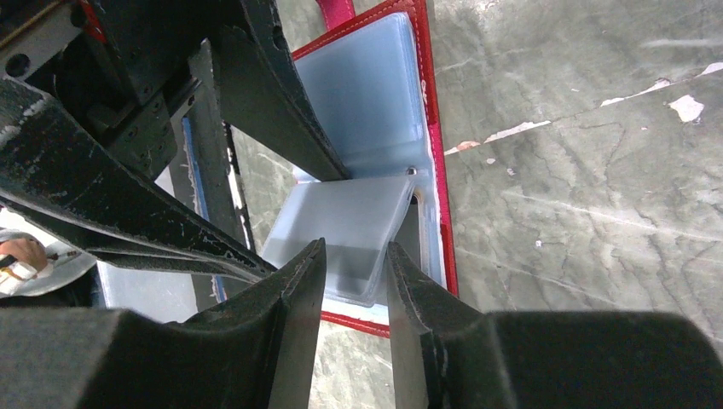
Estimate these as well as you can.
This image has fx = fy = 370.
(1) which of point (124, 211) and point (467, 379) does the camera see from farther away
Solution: point (124, 211)
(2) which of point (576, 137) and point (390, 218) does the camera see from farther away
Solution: point (390, 218)
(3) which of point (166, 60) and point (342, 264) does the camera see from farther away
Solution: point (342, 264)
